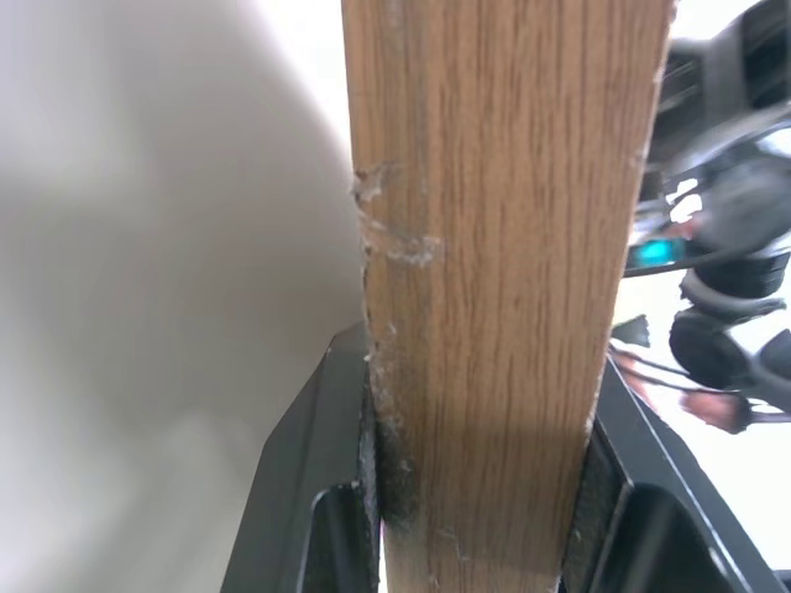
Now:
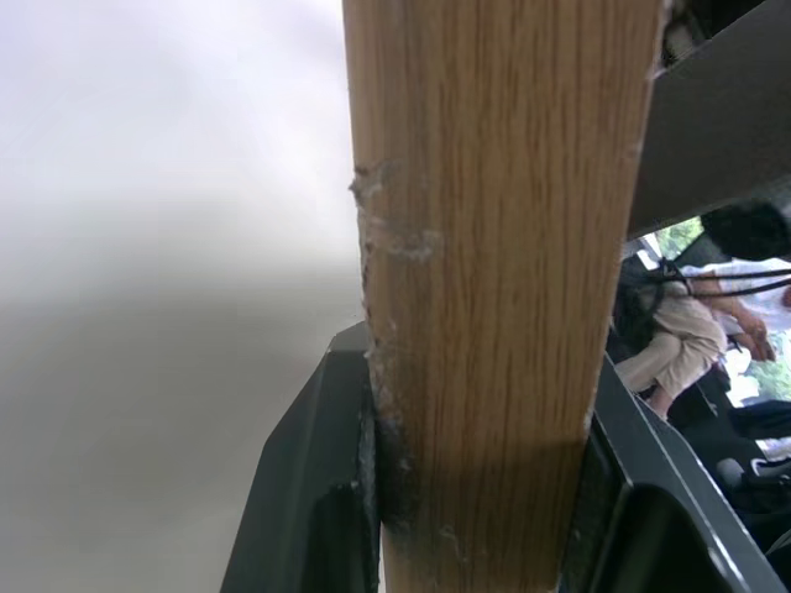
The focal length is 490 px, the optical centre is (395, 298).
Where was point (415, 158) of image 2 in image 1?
moved
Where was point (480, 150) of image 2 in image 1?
moved
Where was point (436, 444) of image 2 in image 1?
moved
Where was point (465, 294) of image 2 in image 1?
moved
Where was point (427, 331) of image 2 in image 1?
moved
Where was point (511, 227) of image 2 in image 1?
moved
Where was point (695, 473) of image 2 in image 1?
on the gripper
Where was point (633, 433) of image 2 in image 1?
on the gripper
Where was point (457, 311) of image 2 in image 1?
moved
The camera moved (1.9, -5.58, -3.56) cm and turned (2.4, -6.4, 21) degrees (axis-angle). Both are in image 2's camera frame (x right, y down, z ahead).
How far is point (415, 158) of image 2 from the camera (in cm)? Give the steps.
Match in image 1: it moved, so can't triangulate
Estimated depth: about 5.3 cm
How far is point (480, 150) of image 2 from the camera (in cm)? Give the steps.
Match in image 1: it moved, so can't triangulate
Estimated depth: about 5.3 cm
